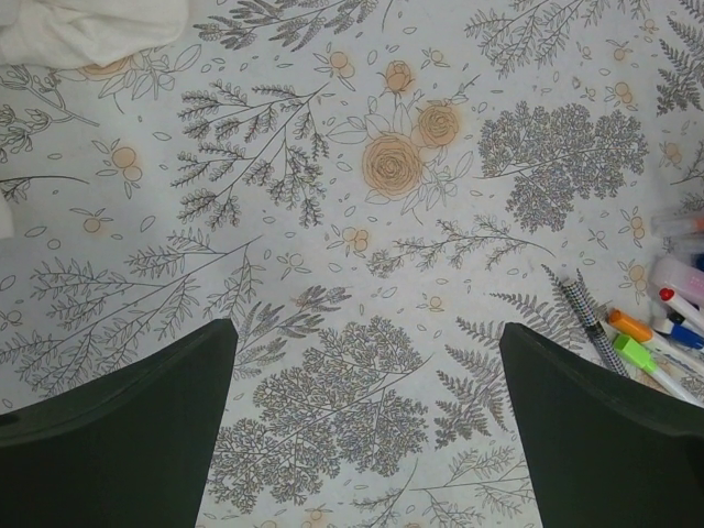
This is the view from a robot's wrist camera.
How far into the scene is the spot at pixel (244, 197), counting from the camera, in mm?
287
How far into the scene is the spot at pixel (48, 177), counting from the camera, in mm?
269
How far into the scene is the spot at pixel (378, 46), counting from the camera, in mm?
296
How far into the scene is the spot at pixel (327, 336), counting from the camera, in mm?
299
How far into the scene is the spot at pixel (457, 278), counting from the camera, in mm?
311
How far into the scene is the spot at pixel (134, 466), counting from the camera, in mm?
88
